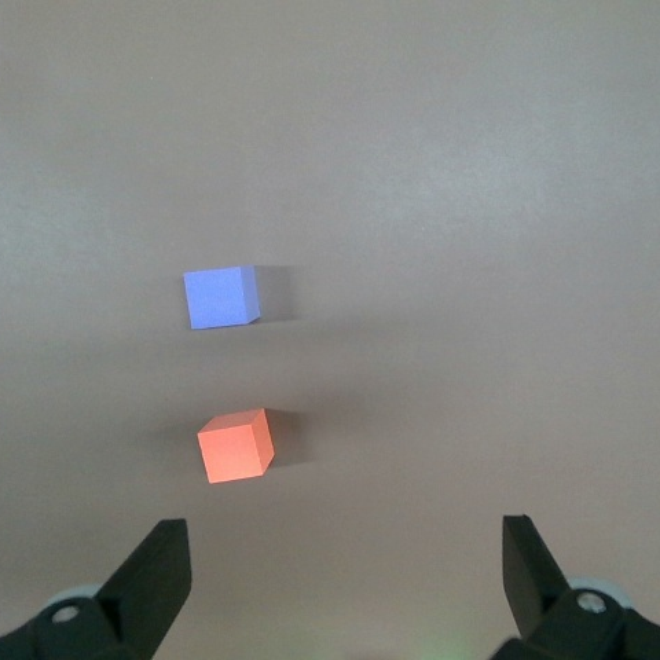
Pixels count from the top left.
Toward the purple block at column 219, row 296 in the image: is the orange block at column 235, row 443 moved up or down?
up
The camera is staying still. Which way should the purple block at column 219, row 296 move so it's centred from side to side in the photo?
right
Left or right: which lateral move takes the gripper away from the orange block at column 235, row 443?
right
